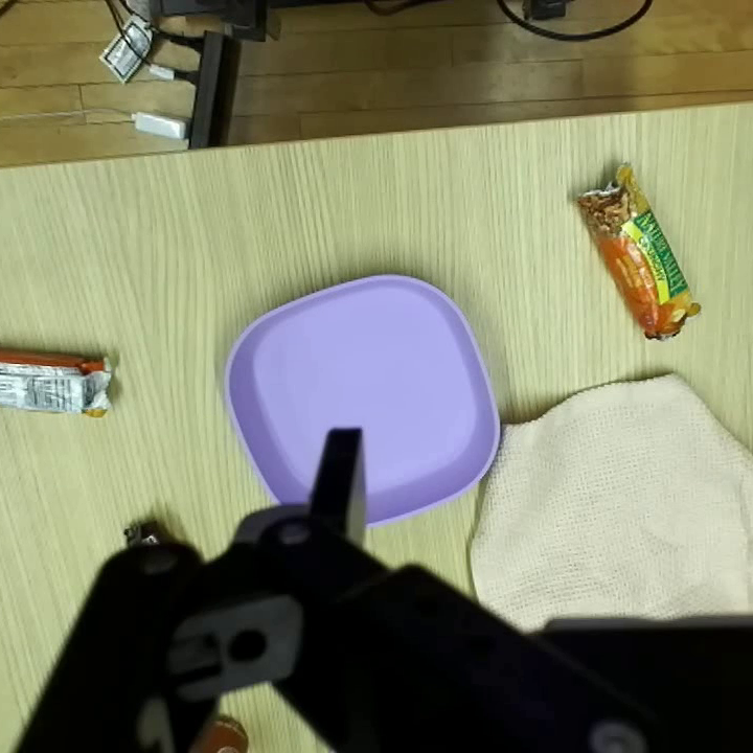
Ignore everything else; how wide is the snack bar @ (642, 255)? 0.044 m
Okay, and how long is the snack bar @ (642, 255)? 0.119 m
